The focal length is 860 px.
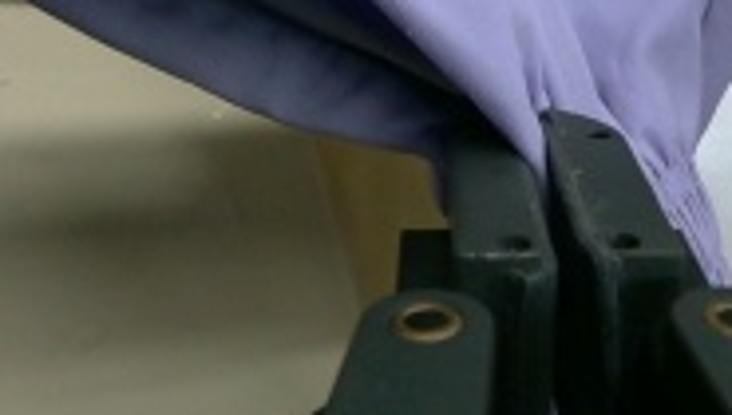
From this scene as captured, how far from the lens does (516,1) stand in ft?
0.39

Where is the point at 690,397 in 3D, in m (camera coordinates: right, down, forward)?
(0.025, 0.015, 0.066)

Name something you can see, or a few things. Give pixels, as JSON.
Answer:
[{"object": "gathered hem", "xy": [540, 77]}]

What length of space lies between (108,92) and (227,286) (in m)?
0.07

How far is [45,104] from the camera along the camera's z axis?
0.898 ft

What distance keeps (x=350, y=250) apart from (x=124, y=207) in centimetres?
7.5

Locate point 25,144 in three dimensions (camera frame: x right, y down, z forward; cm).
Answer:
(-10.0, -1.9, 26.6)

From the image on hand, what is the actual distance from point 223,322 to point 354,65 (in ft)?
0.56

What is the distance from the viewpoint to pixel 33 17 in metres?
0.28

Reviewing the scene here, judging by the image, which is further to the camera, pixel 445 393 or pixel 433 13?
pixel 433 13

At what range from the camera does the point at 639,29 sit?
169 mm

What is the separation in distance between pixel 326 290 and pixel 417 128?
0.18m

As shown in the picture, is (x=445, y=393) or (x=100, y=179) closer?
(x=445, y=393)

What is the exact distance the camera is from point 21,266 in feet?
0.83

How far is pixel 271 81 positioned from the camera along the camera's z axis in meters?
0.11

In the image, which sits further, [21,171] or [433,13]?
[21,171]

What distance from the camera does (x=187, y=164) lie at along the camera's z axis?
0.945 feet

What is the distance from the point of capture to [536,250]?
0.08 metres
